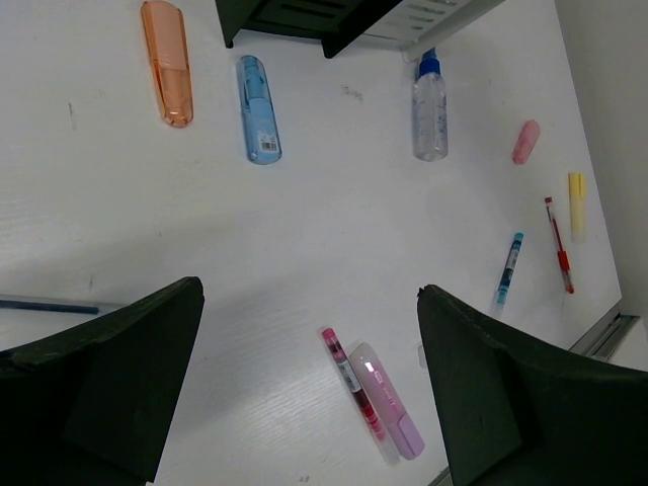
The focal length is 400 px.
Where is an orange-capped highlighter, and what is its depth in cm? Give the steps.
Location: (163, 19)
Edge pixels: (150, 66), (187, 60)
Size in pixels = √((187 − 150)² + (66 − 60)²) = 37 px
Actual size ≈ 2.5 cm
Distance from the camera = focal length × actual size ÷ size in pixels = 400 × 2.5 ÷ 37 = 27.0 cm
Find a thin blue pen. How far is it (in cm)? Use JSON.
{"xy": [504, 282], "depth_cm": 49.1}
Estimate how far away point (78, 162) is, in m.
0.239
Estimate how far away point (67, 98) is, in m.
0.240
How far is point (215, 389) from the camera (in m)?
0.272
